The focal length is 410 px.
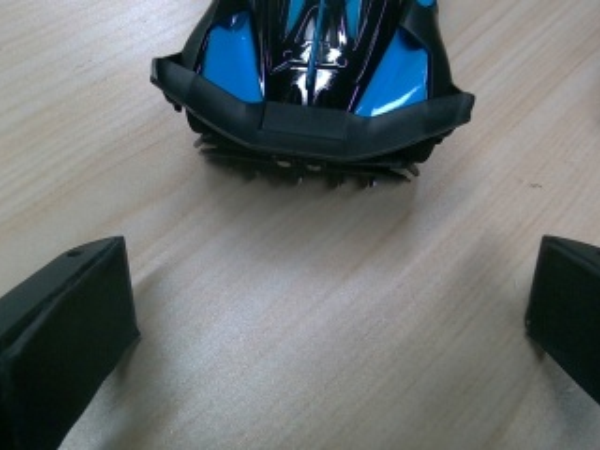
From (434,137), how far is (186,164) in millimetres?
69

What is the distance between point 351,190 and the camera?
0.381 ft

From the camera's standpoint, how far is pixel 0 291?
0.10 metres

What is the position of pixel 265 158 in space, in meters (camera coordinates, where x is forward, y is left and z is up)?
(0.109, 0.009, 0.018)

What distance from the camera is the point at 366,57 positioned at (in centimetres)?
9.2

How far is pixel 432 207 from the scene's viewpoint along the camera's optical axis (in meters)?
0.11

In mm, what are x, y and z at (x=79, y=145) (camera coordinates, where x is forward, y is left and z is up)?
(120, 66, 24)

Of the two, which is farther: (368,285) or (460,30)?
(460,30)

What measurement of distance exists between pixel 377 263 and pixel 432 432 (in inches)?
1.59

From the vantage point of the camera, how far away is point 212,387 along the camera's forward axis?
9.2cm

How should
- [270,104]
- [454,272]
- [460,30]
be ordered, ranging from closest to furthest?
[270,104] → [454,272] → [460,30]

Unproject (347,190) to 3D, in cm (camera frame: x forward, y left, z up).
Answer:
(11.6, -1.3, 1.0)

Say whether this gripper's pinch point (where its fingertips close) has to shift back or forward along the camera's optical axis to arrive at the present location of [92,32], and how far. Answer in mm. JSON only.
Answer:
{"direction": "forward", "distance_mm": 29}

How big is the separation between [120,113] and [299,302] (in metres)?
0.08

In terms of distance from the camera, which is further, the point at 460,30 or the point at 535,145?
the point at 460,30

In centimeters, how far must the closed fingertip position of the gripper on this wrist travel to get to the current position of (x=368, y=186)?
2.3

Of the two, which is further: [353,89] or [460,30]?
[460,30]

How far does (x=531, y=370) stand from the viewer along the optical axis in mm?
94

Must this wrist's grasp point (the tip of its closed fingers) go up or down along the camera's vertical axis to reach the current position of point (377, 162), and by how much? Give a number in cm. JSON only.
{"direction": "up", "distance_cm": 2.2}

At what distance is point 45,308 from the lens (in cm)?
6.0

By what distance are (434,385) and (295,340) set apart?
33 mm

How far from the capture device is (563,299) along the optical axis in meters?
0.08

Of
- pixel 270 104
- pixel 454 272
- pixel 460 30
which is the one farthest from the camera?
pixel 460 30

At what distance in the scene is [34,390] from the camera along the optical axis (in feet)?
0.18

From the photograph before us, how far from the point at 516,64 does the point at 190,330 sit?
135mm

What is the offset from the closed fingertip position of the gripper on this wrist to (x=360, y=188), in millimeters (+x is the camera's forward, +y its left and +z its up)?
(3, -11, 18)

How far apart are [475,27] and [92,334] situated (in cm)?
15.6
